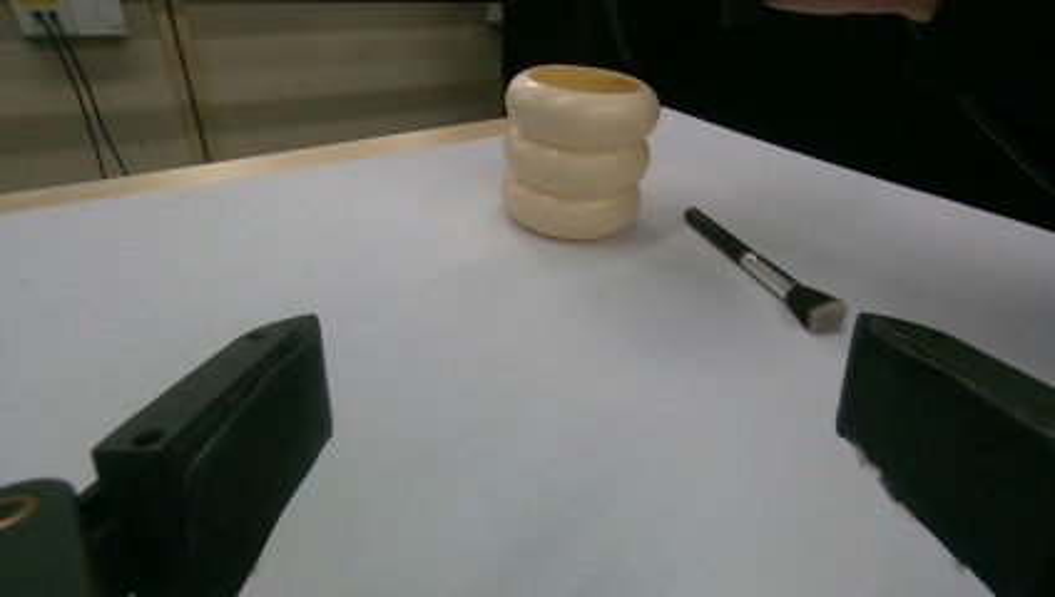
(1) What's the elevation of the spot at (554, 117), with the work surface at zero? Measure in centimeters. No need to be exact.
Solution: 8
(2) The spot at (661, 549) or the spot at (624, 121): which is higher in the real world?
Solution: spot at (624, 121)
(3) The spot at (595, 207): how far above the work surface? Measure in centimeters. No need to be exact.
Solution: 3
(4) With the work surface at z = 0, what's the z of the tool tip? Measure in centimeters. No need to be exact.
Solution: 11
